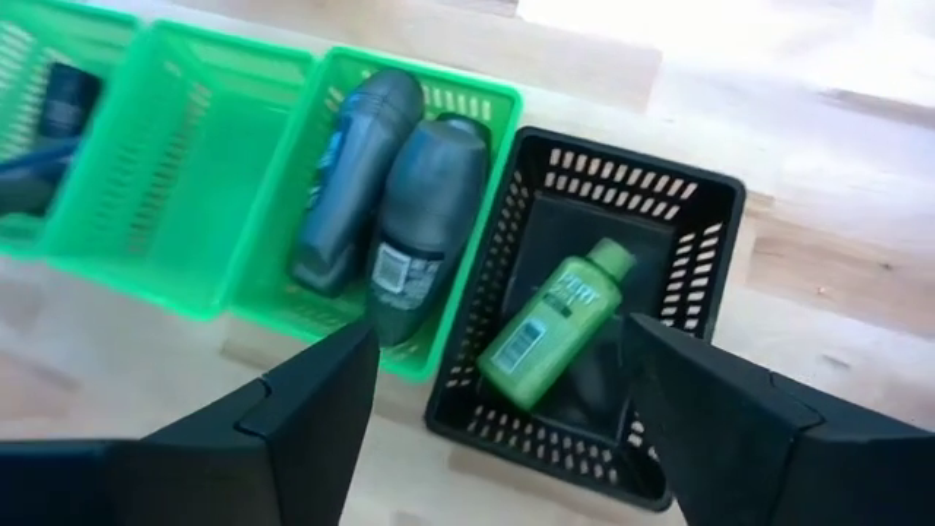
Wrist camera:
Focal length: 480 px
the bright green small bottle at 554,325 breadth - 36 millimetres
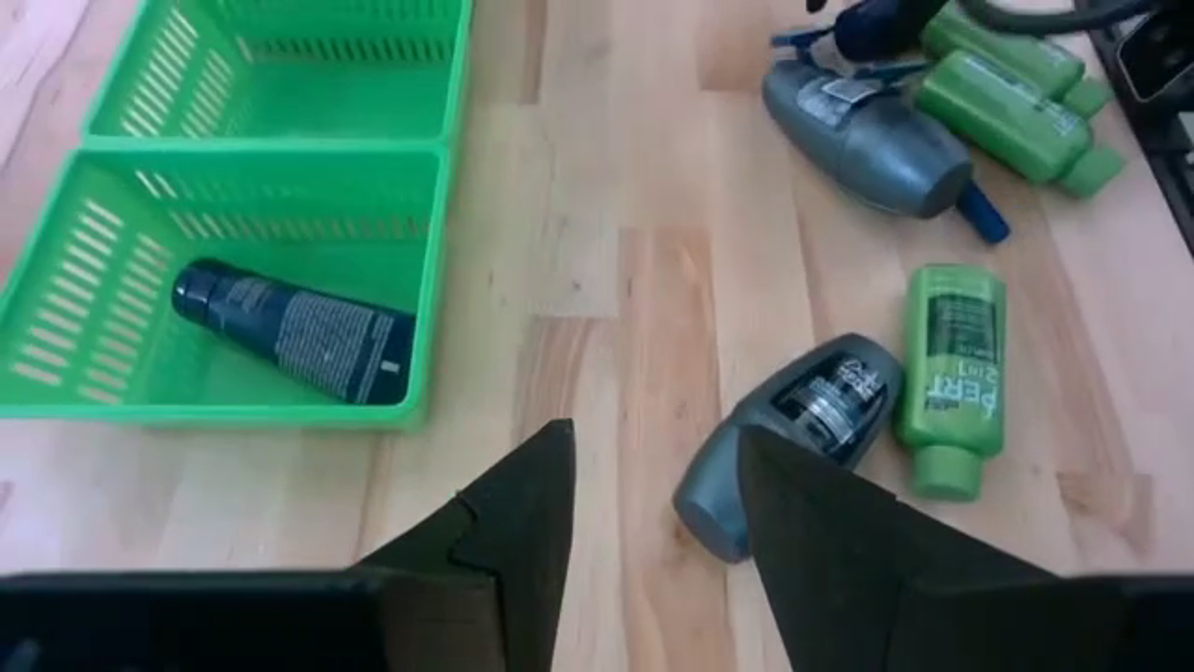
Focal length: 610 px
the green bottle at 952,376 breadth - 36 millimetres
